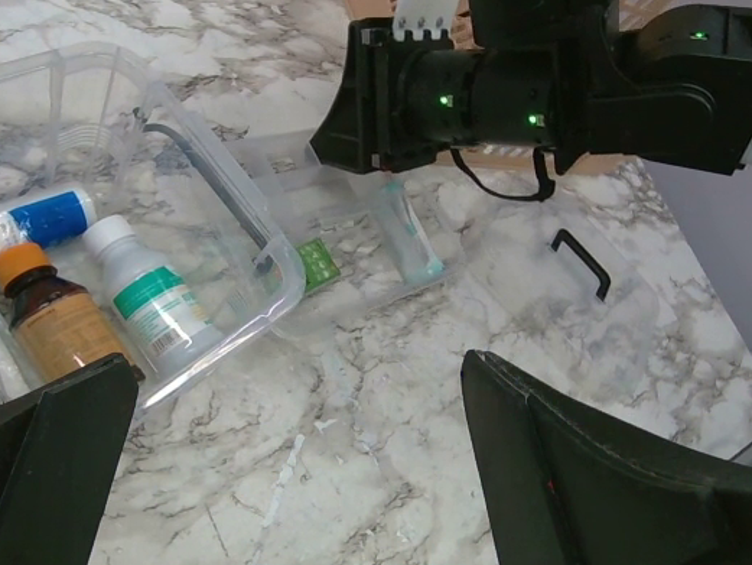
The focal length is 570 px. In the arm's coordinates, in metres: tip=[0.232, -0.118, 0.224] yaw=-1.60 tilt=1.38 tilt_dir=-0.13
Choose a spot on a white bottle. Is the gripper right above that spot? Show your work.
White bottle: pixel (163, 318)
Spot straight below the gripper: (136, 483)
Gap right in the picture ≈ -0.005 m (measured in the arm's xy plane; from this camera angle, the point appears right of the landing spot)
Gap up in the picture ≈ 0.082 m
Picture right, in the arm's axes = (cos(yaw), sin(yaw)) = (cos(-1.60), sin(-1.60)) = (-0.029, -1.000)
Picture up, in the arm's axes = (-sin(yaw), cos(yaw)) = (1.000, -0.029)
Move = gap right · picture right + gap up · picture up = -0.005 · (-0.029, -1.000) + 0.082 · (1.000, -0.029) = (0.082, 0.003) m
Goal = tip + move = (0.232, -0.118) + (0.082, 0.003) = (0.314, -0.115) m
Distance to move = √(0.082² + 0.003²) = 0.082 m
Lined up (within 0.02 m)? 0.082 ≥ 0.02, so no
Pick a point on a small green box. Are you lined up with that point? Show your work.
Small green box: pixel (321, 268)
Spot straight below the gripper: (136, 483)
Gap right in the picture ≈ 0.105 m
Gap up in the picture ≈ 0.153 m
Picture right, in the arm's axes = (cos(yaw), sin(yaw)) = (cos(-1.60), sin(-1.60)) = (-0.029, -1.000)
Picture up, in the arm's axes = (-sin(yaw), cos(yaw)) = (1.000, -0.029)
Move = gap right · picture right + gap up · picture up = 0.105 · (-0.029, -1.000) + 0.153 · (1.000, -0.029) = (0.150, -0.109) m
Goal = tip + move = (0.232, -0.118) + (0.150, -0.109) = (0.382, -0.227) m
Distance to move = √(0.150² + (-0.109)²) = 0.185 m
Lined up (within 0.02 m)? 0.185 ≥ 0.02, so no
